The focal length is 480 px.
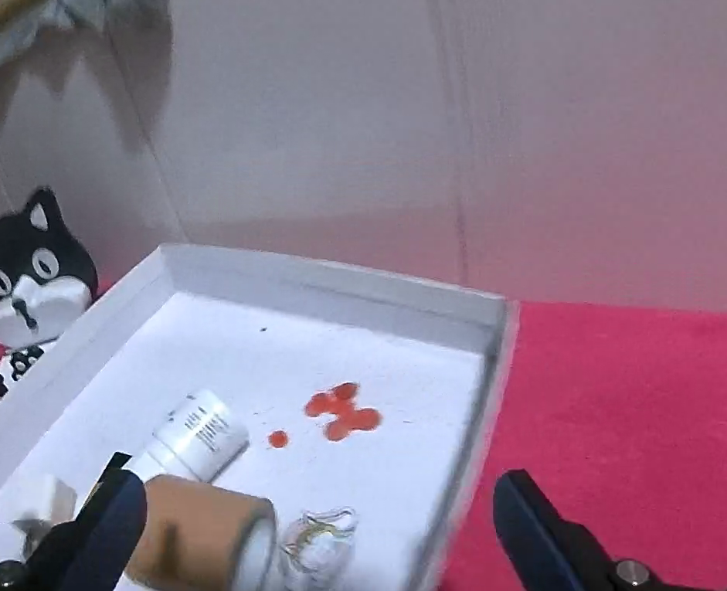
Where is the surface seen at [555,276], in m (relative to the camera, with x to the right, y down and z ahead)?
(0.119, -0.013, 0.278)

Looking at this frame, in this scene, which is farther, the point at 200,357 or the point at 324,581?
the point at 200,357

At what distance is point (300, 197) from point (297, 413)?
132 millimetres

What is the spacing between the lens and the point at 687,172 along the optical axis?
21.2 centimetres

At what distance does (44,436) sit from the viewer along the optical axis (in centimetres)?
24.2

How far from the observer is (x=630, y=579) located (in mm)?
66

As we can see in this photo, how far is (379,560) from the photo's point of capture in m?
0.178

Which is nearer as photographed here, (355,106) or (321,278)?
(355,106)

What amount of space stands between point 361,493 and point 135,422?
0.142 meters

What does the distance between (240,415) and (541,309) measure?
192 mm

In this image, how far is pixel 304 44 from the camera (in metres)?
0.228

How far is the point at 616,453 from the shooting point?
197 millimetres

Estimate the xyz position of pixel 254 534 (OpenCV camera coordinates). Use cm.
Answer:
(-4.1, 9.1, 16.2)

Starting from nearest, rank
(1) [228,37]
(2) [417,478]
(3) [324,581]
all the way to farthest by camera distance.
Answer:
1. (3) [324,581]
2. (2) [417,478]
3. (1) [228,37]

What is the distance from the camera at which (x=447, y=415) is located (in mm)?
233

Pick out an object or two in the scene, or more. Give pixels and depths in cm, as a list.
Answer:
- tan roll (198, 546): 14.2 cm
- cartoon sticker (318, 546): 17.1 cm

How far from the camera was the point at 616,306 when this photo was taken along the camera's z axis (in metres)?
0.274

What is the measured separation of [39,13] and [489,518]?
1.342 ft
